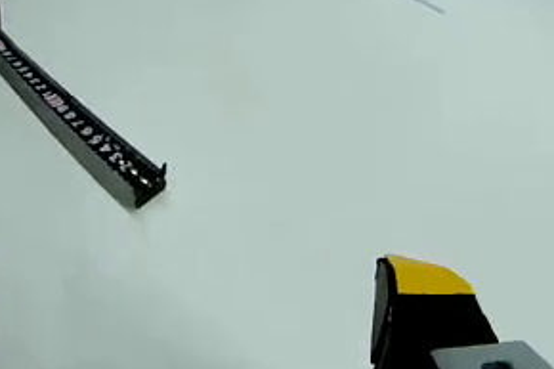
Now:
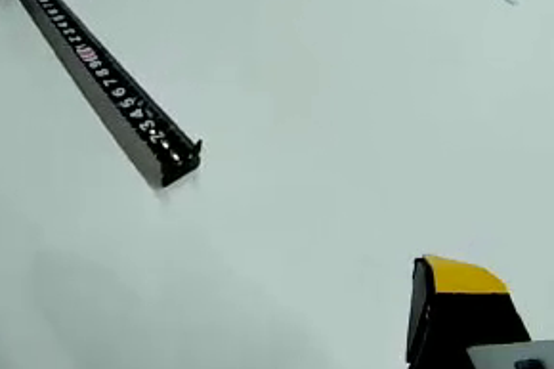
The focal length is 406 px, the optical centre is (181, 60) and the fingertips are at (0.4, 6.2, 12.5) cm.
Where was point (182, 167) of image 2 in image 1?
[151, 189]
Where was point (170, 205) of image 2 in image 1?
[145, 224]
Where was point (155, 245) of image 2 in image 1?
[135, 260]
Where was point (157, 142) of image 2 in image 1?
[127, 170]
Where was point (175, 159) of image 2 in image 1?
[144, 183]
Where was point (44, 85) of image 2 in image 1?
[15, 130]
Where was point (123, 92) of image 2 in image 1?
[90, 131]
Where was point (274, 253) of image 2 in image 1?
[242, 258]
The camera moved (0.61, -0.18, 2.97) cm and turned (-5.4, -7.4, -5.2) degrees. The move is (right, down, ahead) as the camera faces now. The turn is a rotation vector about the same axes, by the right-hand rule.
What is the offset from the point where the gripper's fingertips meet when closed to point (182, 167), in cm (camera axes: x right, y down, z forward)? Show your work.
Match in image 1: (151, 189)
Lens distortion: too large to triangulate
Depth ≈ 20.5 cm
Right of the camera = (x - centre x) · depth / focal length = (182 - 181) · 20.5 / 406 = 0.1 cm
Down from the camera = (y - centre y) · depth / focal length = (167 - 60) · 20.5 / 406 = 5.4 cm
Offset = (right, down, depth) - fingertips = (0.1, 5.4, 20.5) - (0.4, 6.2, 12.5) = (-0.3, -0.8, 8.0) cm
Between the fingers? no
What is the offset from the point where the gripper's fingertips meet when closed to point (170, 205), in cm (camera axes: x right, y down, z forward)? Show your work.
Match in image 1: (145, 224)
Lens distortion: too large to triangulate
Depth ≈ 19.7 cm
Right of the camera ≈ -0.5 cm
Down from the camera ≈ 7.3 cm
Offset = (right, down, depth) - fingertips = (-0.5, 7.3, 19.7) - (0.4, 6.2, 12.5) = (-0.9, 1.1, 7.2) cm
Between the fingers? no
